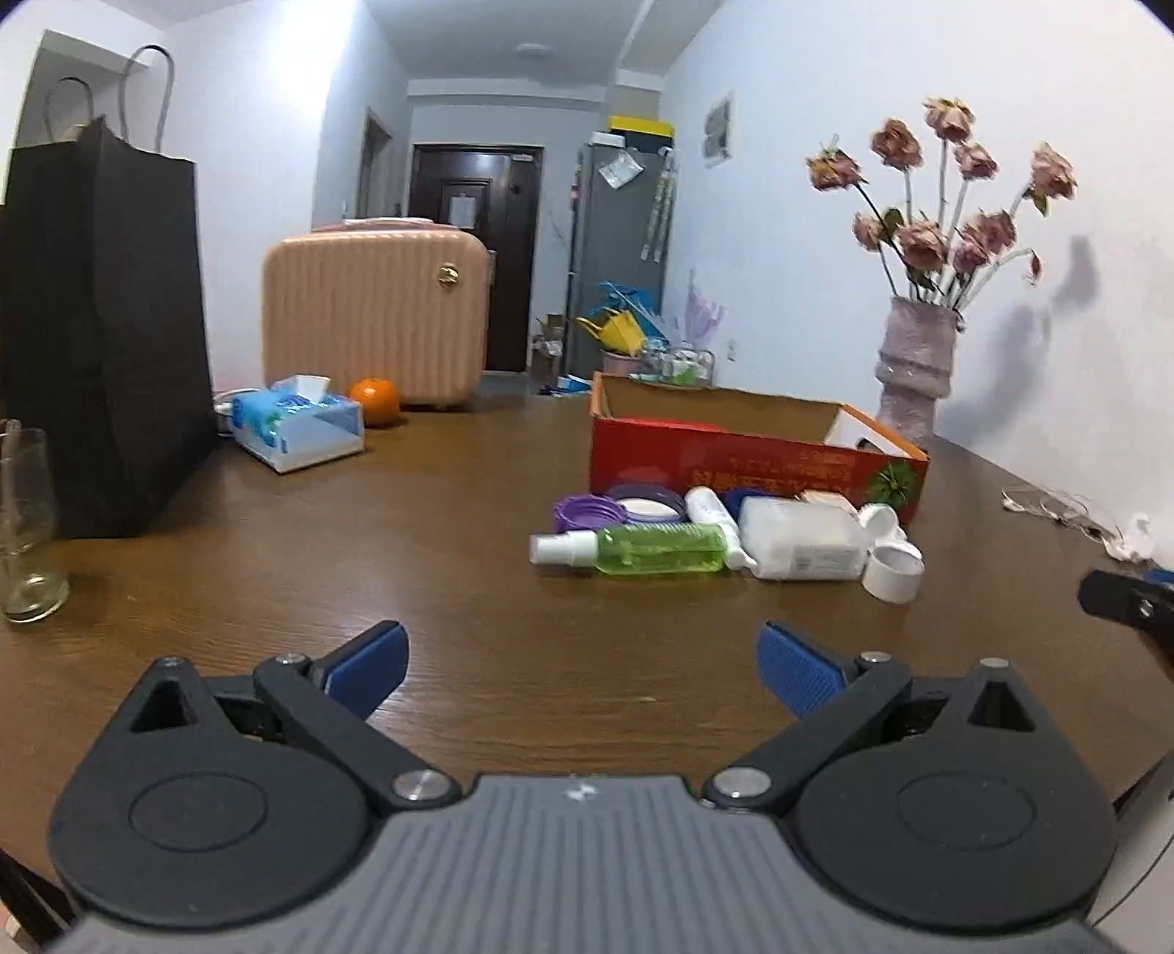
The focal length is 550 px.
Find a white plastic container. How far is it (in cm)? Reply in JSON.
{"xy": [800, 539], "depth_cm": 34.5}
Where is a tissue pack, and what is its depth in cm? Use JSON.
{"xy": [297, 422], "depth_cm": 45.6}
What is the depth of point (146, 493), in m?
0.334
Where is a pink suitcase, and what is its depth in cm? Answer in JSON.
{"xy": [374, 323], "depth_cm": 62.9}
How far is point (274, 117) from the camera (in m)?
2.032
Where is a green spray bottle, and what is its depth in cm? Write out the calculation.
Position in the image: (638, 550)
Edges: (530, 552), (725, 548)
Apparent span = sqrt((725 - 530)^2 + (552 - 548)^2) = 195 px
Actual span ≈ 12.8 cm
Depth = focal length * actual span / apparent span = 550 * 12.8 / 195 = 36.1 cm
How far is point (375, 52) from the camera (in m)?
2.553
